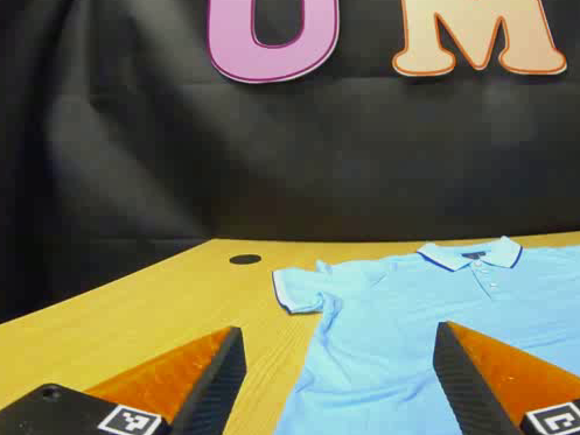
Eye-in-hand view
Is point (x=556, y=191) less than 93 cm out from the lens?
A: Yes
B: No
A: Yes
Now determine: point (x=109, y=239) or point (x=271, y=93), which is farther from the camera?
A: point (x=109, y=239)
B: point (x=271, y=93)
A: point (x=109, y=239)
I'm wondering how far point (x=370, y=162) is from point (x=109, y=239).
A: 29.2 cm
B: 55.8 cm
B: 55.8 cm
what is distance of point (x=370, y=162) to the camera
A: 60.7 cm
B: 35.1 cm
A: 60.7 cm
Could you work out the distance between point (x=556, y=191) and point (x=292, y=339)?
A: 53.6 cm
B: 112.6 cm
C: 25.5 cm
A: 53.6 cm
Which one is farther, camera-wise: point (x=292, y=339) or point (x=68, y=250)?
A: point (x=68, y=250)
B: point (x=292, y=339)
A: point (x=68, y=250)
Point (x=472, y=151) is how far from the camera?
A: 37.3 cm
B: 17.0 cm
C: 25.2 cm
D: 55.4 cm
D: 55.4 cm
